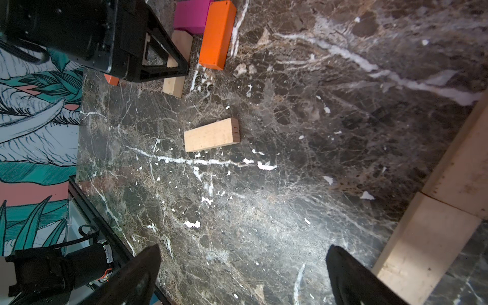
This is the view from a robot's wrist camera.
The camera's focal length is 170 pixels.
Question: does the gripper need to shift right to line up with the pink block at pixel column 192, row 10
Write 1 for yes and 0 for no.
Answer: 0

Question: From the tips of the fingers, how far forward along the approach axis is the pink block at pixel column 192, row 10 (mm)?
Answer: 193 mm

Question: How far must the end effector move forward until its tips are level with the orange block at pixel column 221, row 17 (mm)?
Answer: 162 mm

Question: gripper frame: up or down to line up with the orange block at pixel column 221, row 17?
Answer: Up

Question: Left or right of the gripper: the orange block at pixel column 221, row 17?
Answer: Left

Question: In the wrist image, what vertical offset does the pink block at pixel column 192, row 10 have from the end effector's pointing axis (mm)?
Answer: Up: 143 mm

